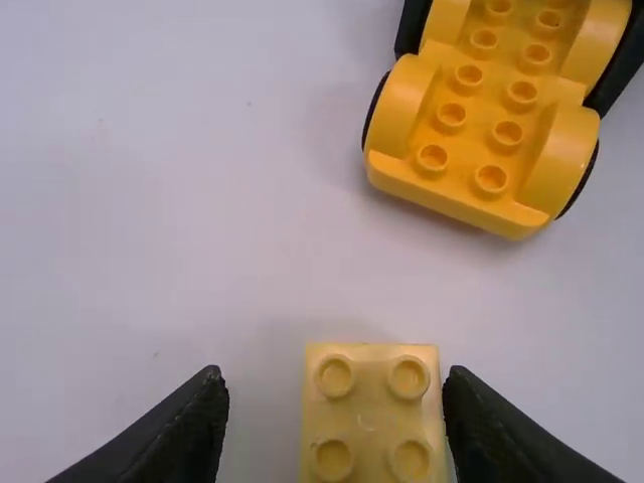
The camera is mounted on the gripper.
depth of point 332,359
Point 332,359 sits about 9.2 cm away.
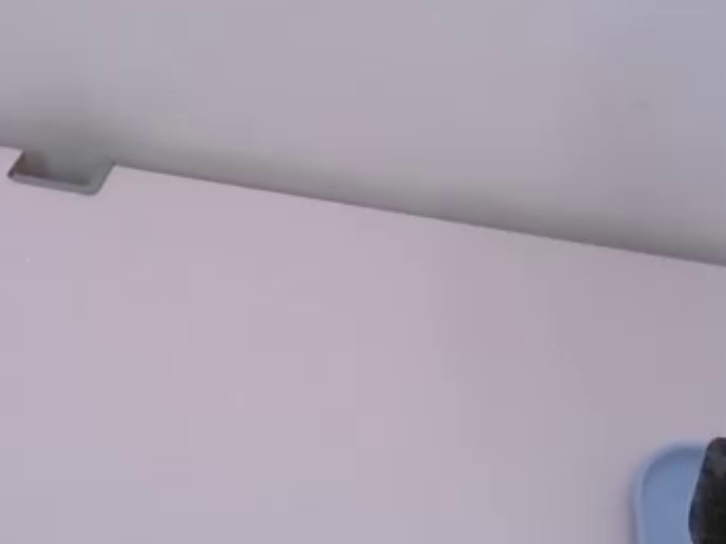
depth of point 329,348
Point 329,348 sits about 45.1 cm away.
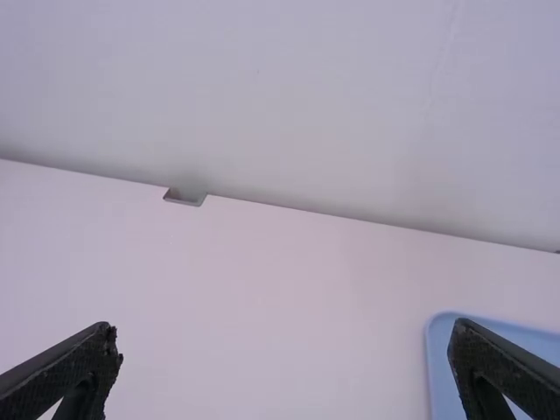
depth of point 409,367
Point 409,367 sits about 35.6 cm away.
